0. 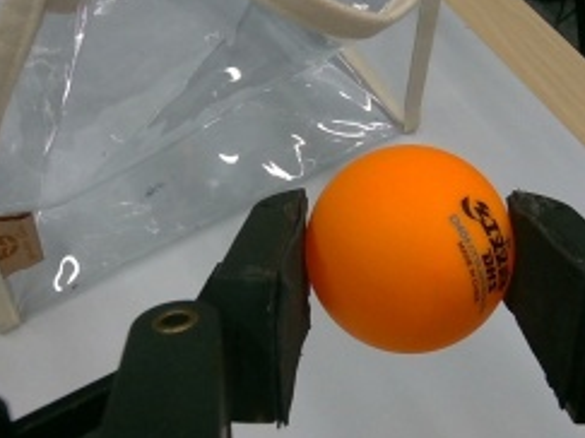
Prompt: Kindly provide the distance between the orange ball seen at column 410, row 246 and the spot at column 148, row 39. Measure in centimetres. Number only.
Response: 32.9

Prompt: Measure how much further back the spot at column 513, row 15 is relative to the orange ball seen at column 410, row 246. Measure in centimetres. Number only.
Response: 36.1

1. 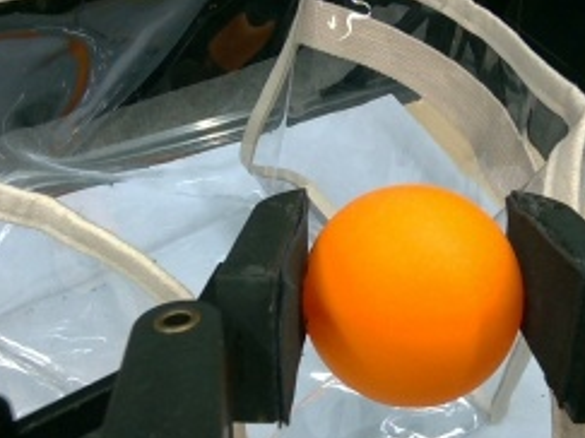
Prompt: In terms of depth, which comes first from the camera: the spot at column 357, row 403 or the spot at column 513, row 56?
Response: spot at column 513, row 56

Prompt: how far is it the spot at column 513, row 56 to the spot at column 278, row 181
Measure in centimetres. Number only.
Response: 20.8

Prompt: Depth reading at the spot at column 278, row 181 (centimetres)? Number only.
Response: 37.1

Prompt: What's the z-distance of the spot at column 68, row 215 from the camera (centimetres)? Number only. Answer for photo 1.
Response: 14.5

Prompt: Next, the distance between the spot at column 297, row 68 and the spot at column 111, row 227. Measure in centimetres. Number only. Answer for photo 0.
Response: 15.1

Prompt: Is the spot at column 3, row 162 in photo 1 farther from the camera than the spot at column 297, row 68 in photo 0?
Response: no

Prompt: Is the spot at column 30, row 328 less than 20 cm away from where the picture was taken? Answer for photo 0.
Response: no

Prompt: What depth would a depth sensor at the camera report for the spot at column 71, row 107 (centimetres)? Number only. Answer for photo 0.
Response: 32.3

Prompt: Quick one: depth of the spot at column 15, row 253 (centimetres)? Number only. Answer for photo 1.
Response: 35.5

